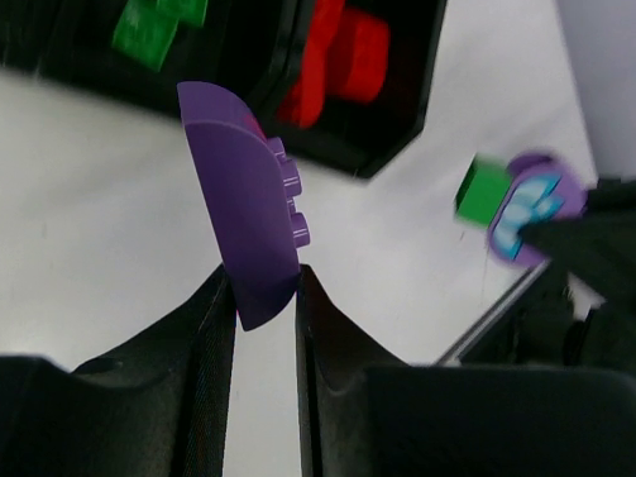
Q: Would it be false to say the small green brick seen at (487, 182) is to the left of the purple curved brick seen at (249, 177) from the camera's view?
A: yes
Q: Splitting the image with a vertical line between the purple curved brick seen at (249, 177) and the small green brick seen at (487, 182), is the small green brick seen at (487, 182) in the left or right part?
A: right
Q: Suppose the purple curved brick seen at (249, 177) and the small green brick seen at (487, 182) were shifted, keeping their distances from the camera, so it looked straight through both. Which would be in front, the small green brick seen at (487, 182) or the purple curved brick seen at (249, 177)?
A: the purple curved brick
